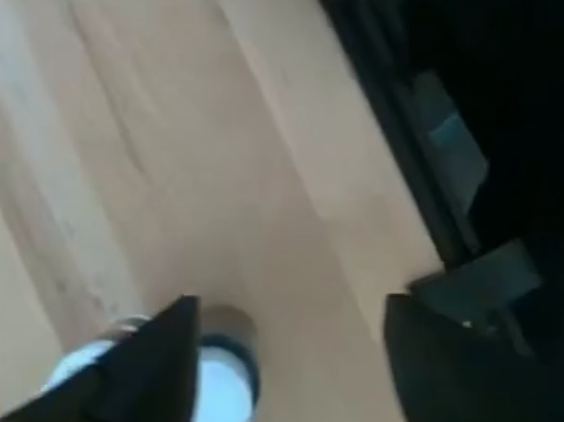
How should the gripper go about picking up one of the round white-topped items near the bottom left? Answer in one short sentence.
Open the fingers, line them up on either side of just one item, and close gently so its neighbour isn't knocked.

Gripper needs to face the white cap located at 210,395. What's the shift across and up/down? Answer in a sentence.
The offset is 0.7 inches to the left and 1.8 inches down.

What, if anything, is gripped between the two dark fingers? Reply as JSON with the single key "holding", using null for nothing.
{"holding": null}

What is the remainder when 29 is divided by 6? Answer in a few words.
The remainder is 5

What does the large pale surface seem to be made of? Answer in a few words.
Wood, by the look of it

Quick check: fingertips to the white cap located at 210,395, along the approach axis, how far? Tell me briefly.
1.3 inches ahead.

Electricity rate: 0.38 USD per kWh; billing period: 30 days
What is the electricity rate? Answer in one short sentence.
The electricity rate is 0.38 USD per kWh.

